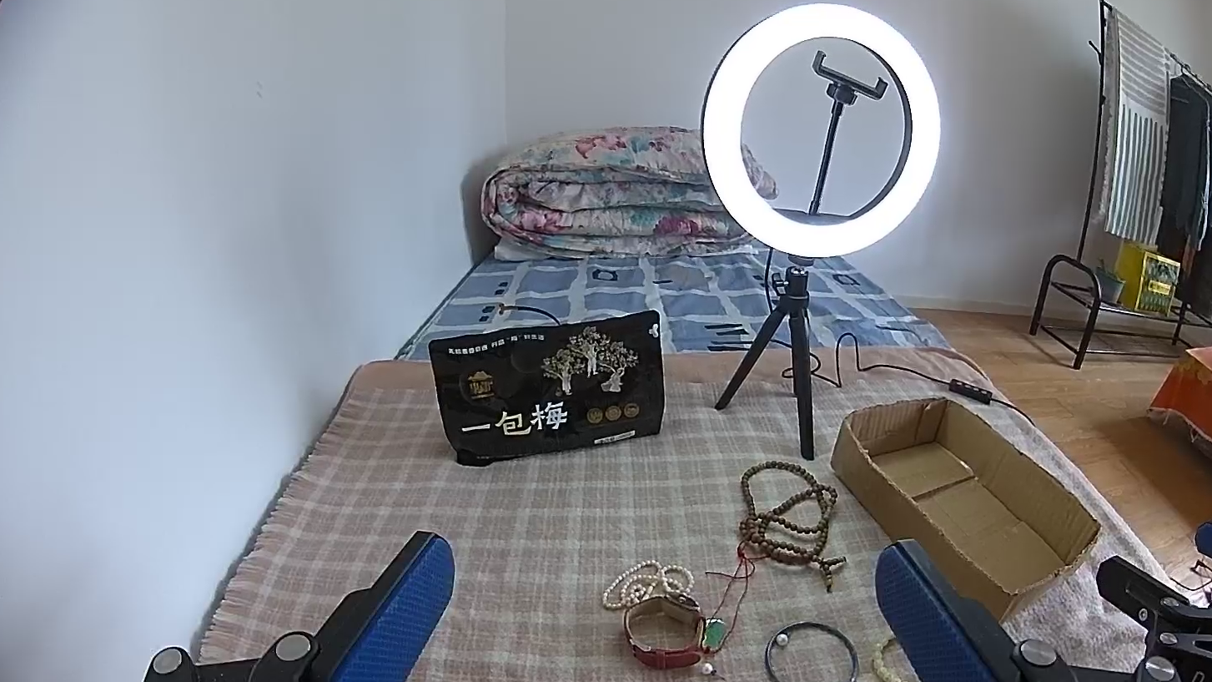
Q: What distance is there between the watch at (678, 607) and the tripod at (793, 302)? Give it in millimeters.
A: About 333 millimeters
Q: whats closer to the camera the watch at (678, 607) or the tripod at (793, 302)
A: The watch
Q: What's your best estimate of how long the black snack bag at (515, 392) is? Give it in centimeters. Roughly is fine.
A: About 23 centimeters
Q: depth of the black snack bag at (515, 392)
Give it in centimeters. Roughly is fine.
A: About 50 centimeters
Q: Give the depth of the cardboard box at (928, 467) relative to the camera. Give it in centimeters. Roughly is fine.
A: About 51 centimeters
